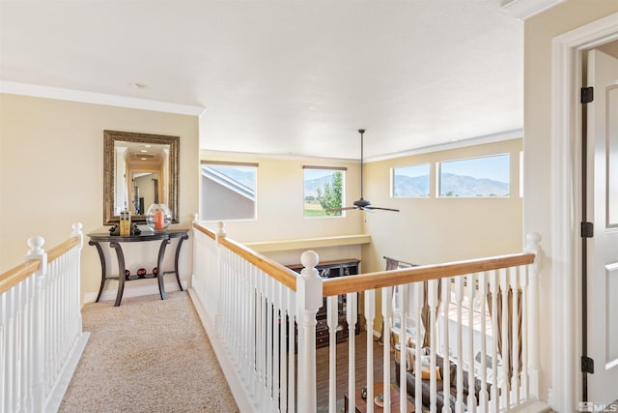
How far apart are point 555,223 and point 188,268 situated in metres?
3.57

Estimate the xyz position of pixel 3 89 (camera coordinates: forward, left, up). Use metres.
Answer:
(2.94, 2.86, 1.09)

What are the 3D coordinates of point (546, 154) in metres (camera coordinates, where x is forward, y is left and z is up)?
(1.77, -1.33, 0.29)

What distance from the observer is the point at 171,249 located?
12.2ft

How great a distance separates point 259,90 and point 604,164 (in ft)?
8.92

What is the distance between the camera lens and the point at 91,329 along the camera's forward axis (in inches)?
106

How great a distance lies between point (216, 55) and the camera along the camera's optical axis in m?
2.39

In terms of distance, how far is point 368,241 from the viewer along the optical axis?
8.40 meters

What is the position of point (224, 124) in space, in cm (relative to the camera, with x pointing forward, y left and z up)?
(453, 122, 118)

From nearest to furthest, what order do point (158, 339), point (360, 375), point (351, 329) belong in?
point (351, 329) < point (158, 339) < point (360, 375)

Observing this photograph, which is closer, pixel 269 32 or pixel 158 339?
pixel 269 32

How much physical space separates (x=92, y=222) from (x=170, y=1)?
2550mm

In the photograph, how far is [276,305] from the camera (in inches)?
58.5

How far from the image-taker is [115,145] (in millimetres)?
3414

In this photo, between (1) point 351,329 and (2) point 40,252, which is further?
(2) point 40,252

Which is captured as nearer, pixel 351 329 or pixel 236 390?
pixel 351 329

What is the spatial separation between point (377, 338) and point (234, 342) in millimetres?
6167

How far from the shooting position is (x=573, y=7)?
5.40 feet

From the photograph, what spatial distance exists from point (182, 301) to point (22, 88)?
2564mm

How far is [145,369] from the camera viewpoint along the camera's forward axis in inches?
83.0

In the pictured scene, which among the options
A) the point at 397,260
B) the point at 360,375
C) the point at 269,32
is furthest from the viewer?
the point at 397,260

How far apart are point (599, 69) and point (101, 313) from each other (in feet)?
13.7

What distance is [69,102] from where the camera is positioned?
321cm
